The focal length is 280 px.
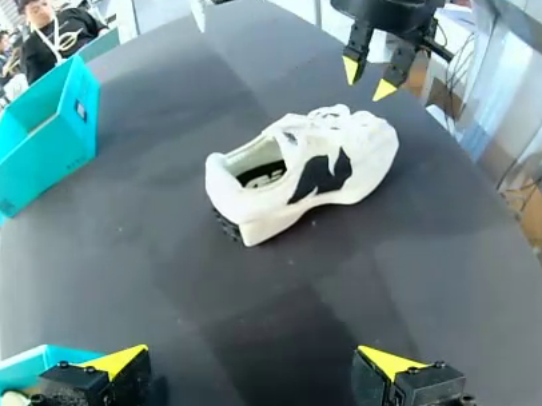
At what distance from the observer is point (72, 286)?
14.35 inches

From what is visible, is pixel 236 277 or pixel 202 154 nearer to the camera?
pixel 236 277

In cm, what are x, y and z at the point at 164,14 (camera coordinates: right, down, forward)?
(-127.7, -249.7, 286.0)

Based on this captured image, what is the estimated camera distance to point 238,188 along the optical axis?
1.020ft

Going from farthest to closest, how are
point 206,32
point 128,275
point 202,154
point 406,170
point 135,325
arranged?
point 206,32 → point 202,154 → point 406,170 → point 128,275 → point 135,325

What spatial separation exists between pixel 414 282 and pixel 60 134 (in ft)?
2.108

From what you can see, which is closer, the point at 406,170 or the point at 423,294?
the point at 423,294

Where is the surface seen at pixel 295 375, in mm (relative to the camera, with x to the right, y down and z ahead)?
(31, 196, 279)

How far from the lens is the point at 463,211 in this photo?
0.365m

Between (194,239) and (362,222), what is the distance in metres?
0.235

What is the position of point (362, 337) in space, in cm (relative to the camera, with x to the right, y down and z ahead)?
(11.1, 15.5, 29.5)

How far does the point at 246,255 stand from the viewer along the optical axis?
365 mm

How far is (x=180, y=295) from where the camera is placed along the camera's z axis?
0.343 meters

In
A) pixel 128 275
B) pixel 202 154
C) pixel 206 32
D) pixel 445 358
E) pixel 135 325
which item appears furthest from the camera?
pixel 206 32

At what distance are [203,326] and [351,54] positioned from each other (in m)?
0.368

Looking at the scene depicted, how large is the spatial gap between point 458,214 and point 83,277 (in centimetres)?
59.8

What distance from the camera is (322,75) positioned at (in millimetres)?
558

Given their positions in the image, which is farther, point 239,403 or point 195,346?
point 195,346

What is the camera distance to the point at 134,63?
72.7cm

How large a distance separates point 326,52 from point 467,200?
46.1 cm

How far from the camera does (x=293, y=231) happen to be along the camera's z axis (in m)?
0.376

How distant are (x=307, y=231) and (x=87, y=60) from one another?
135.1 centimetres

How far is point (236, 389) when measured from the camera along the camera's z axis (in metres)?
0.276
